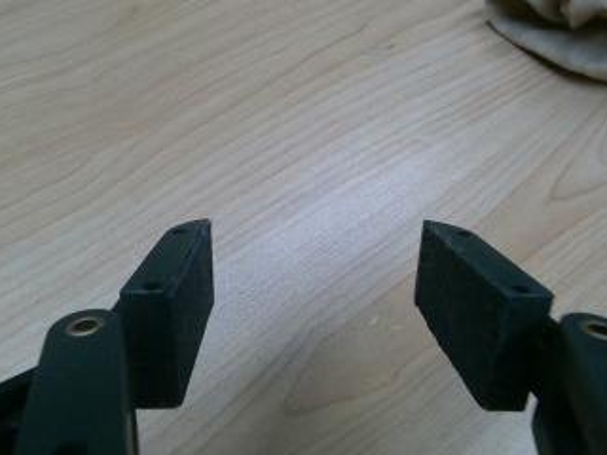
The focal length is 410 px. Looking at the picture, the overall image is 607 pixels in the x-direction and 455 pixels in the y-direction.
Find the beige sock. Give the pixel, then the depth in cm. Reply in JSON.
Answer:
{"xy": [587, 44], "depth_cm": 21.2}

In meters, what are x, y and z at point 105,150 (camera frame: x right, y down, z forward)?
(-0.087, -0.034, 0.176)

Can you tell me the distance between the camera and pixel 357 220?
0.527 feet

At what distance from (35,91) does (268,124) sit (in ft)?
0.39

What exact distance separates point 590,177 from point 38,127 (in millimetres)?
239

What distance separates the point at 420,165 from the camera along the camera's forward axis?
175 mm

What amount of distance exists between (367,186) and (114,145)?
11.2cm

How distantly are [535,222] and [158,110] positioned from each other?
0.548 feet

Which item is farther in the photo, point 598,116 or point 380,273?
point 598,116

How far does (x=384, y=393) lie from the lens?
129mm

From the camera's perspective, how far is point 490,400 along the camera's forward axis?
0.08 meters

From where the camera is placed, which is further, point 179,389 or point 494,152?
point 494,152

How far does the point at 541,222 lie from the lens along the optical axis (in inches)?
6.34

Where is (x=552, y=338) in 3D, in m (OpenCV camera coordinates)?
(0.040, 0.018, 0.069)

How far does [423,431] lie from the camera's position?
12.4 centimetres

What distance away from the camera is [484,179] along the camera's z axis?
0.562ft

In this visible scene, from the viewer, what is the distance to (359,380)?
0.13m

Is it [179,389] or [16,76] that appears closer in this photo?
[179,389]
